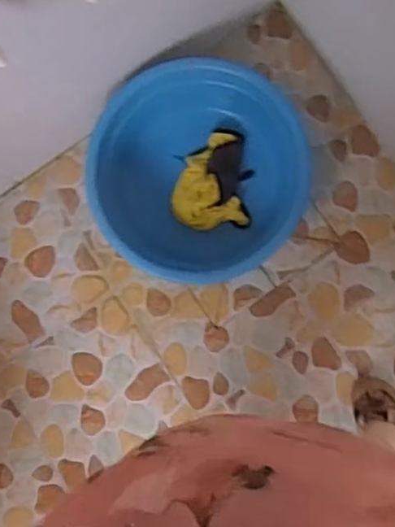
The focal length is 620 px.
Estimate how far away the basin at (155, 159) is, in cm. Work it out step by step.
Endpoints: (84, 170), (312, 170)
Physical span ≈ 43.7 cm
Span in the image = 312 - 84 = 228 px
Distance from the camera = focal length · physical span / span in the image = 620 · 43.7 / 228 = 118.8 cm
